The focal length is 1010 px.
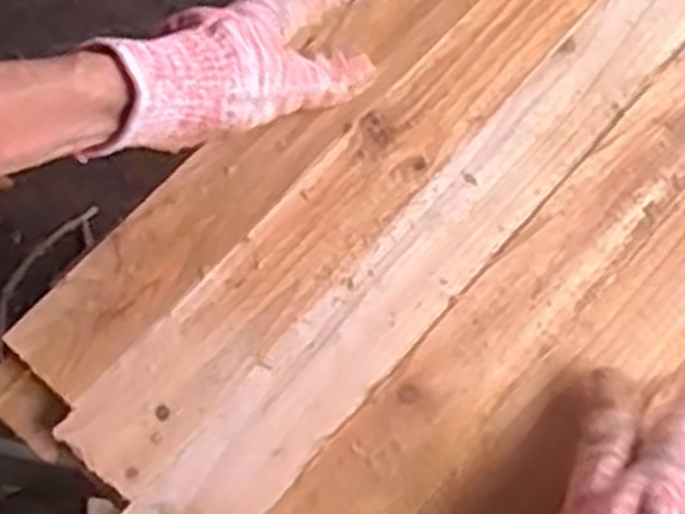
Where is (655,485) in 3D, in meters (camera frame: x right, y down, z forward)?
(0.131, 0.096, 0.414)

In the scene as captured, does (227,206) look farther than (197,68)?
Yes

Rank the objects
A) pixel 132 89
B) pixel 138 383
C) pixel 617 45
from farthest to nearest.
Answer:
pixel 617 45 > pixel 138 383 > pixel 132 89

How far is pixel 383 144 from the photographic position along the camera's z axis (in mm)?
534

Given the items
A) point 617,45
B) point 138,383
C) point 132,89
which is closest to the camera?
point 132,89

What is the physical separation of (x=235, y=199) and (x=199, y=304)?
0.058 m

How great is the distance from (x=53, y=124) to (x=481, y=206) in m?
0.213

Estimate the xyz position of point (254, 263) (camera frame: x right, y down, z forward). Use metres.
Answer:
(-0.044, 0.004, 0.513)

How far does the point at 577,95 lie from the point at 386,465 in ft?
0.735

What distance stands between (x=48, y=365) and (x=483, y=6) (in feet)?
0.983

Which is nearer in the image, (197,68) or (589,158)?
(197,68)

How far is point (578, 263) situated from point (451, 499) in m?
0.135

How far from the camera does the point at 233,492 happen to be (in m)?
0.476

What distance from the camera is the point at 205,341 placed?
19.73 inches

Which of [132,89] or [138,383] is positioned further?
[138,383]

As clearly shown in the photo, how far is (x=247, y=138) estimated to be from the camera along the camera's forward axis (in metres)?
0.533

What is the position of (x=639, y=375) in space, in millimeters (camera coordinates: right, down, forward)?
(147, 58, 489)

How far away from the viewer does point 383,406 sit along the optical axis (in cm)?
48.6

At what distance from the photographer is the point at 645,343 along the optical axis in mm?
495

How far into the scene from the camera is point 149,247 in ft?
1.701

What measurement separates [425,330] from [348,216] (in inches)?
2.83

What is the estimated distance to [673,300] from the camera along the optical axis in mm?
502

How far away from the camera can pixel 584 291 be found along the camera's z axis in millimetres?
502
